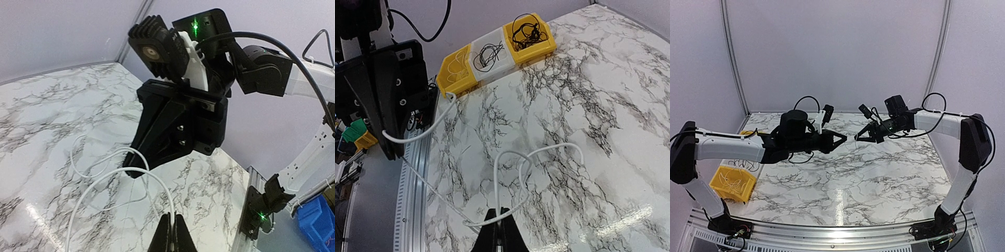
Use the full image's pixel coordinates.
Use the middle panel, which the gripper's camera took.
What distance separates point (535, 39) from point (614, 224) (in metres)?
0.519

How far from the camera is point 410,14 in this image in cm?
56.0

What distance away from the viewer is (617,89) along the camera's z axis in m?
0.299

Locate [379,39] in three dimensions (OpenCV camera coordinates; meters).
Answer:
(-0.103, -0.074, 0.121)

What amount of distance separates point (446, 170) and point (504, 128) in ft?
0.533

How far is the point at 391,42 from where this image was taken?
13.7 centimetres

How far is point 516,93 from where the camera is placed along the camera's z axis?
431 mm

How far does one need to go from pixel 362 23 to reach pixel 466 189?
32.0 centimetres

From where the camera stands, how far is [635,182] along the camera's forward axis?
0.658ft

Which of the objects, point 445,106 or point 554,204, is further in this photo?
point 445,106

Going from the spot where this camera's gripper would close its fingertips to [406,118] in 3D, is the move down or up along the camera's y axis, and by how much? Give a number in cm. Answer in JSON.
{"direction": "up", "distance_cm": 5.8}

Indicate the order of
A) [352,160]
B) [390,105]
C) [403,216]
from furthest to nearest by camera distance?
[352,160] → [403,216] → [390,105]

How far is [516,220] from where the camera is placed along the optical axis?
25.7 centimetres

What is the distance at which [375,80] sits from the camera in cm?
11.0

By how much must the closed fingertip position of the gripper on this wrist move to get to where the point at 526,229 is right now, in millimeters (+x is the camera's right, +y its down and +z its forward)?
(42, 108, 148)

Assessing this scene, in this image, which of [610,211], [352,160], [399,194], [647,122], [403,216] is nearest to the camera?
[610,211]

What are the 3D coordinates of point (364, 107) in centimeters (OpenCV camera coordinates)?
(-8.9, -1.1, 9.7)

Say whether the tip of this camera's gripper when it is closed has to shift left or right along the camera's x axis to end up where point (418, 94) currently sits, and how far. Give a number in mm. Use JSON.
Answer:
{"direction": "left", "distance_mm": 81}

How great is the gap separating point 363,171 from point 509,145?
71.3cm

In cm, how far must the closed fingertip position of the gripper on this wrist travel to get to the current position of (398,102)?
12.3

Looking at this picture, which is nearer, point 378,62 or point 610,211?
point 378,62

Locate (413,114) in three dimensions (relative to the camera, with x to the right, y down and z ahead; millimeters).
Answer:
(-306, -36, 602)

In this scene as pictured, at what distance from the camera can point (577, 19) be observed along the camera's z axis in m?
0.511

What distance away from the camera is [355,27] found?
87 mm

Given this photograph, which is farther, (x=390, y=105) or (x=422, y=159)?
(x=422, y=159)

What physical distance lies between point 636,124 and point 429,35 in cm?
74.4

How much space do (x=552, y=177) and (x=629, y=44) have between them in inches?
14.99
